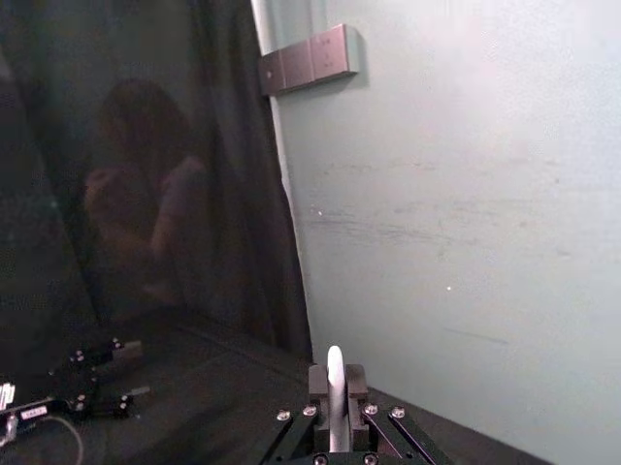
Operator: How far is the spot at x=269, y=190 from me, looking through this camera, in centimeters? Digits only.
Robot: 94.3
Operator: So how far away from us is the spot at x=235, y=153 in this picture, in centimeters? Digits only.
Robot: 91.5
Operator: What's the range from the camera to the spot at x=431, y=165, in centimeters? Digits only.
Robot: 70.5
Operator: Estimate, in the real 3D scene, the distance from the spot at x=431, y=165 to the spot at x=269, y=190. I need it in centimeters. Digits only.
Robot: 40.3
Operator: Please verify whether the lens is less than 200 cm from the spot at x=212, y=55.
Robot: yep
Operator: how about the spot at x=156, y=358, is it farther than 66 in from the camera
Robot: nope
